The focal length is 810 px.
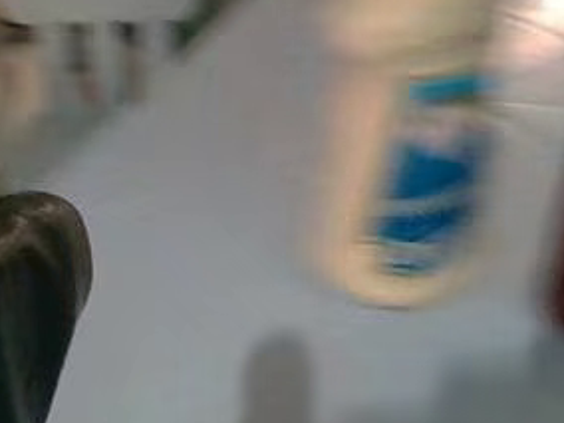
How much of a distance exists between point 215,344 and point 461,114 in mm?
107

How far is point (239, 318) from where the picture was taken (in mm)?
260

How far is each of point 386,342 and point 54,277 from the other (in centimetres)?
17.7

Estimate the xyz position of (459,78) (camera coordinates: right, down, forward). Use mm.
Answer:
(56, -42, 256)

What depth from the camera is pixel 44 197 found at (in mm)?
96

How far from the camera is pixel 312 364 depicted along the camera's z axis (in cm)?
24.4

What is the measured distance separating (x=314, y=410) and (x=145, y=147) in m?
0.187

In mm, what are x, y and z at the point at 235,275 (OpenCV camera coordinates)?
(-16, 22, 280)

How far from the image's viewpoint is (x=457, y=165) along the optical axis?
0.881ft

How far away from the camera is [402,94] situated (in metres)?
0.255

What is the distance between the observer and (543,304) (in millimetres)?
270

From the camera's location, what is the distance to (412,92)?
255 millimetres

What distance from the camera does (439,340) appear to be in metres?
0.253

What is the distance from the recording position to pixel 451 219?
0.278 metres

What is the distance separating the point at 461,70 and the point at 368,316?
84mm

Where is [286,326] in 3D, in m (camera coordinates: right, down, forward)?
(0.002, 0.036, 0.257)
